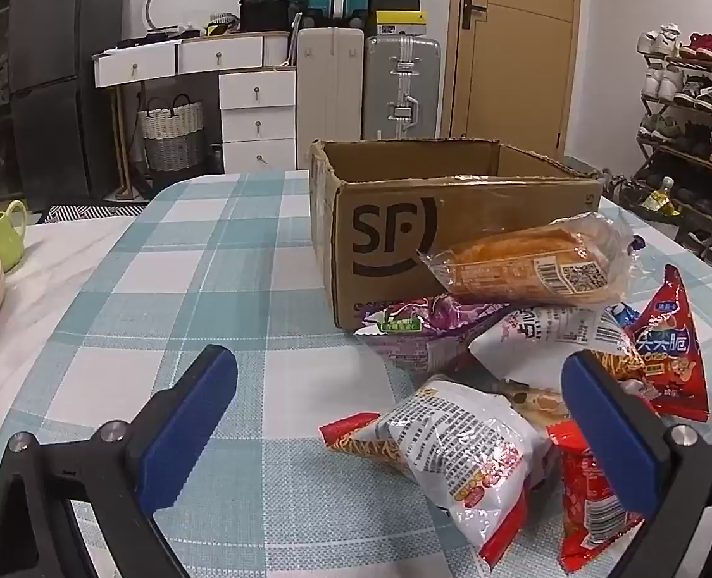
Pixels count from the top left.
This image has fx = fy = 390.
| larger camera distance the purple packet or point [217, 155] | Point [217, 155] |
| range to the orange bread packet | 20.9 cm |
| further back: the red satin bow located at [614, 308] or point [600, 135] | Not in this picture |
| shoe rack pixel | [707, 126] |
| depth at the open cardboard box located at [461, 221] | 28.7 cm |
| farther target (point [621, 465], point [454, 95]) | Point [454, 95] |
